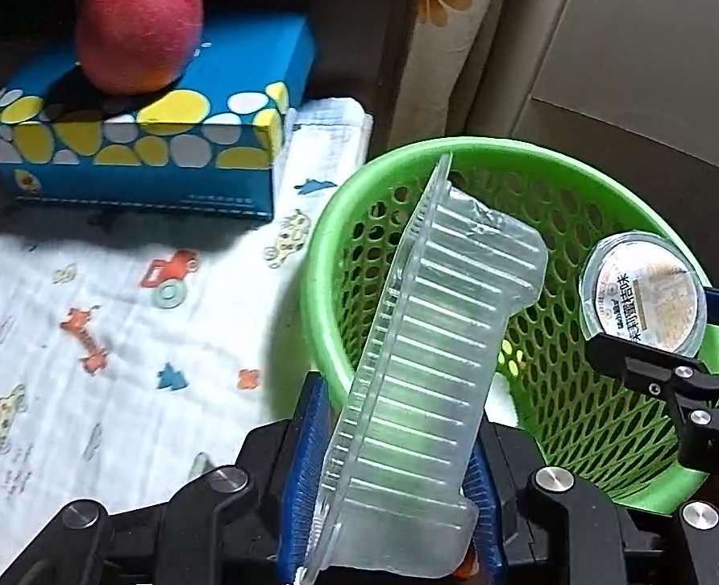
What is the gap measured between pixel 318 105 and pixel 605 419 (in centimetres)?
35.2

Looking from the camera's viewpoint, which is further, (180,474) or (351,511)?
(180,474)

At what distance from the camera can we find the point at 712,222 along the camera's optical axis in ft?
2.43

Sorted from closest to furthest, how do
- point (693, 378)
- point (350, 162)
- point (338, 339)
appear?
point (693, 378) < point (338, 339) < point (350, 162)

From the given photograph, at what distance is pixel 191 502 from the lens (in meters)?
0.07

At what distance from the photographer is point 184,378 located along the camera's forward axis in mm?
261

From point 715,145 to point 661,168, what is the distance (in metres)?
0.10

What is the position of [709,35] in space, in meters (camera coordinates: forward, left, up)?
(0.466, -0.459, 0.332)

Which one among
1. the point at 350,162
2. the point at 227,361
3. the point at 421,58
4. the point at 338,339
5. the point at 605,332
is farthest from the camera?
the point at 421,58

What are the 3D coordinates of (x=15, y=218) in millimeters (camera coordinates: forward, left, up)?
(314, 267, 52)

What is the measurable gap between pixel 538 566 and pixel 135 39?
0.937 ft

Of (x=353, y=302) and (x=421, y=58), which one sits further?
(x=421, y=58)

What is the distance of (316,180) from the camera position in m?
0.35

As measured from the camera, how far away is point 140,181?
29.9 centimetres

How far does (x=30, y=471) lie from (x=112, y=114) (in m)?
0.21

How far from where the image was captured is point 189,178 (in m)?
0.30

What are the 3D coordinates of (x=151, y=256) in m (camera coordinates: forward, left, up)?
(0.305, 0.137, 0.022)

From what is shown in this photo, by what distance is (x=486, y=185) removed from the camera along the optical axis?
349 mm

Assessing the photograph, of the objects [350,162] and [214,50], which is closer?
[214,50]

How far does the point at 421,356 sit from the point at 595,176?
294 mm

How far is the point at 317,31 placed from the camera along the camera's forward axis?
362 millimetres

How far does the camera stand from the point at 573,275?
0.38 metres

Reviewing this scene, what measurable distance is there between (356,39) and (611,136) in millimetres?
468
